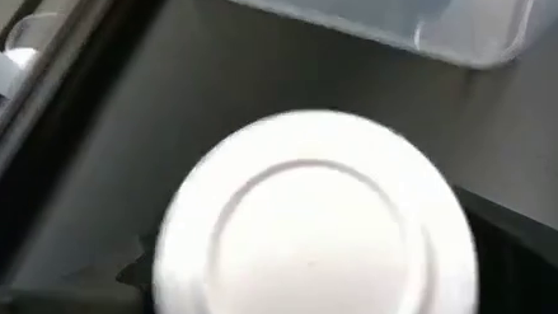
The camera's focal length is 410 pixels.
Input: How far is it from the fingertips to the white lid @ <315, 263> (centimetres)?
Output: 5.1 centimetres
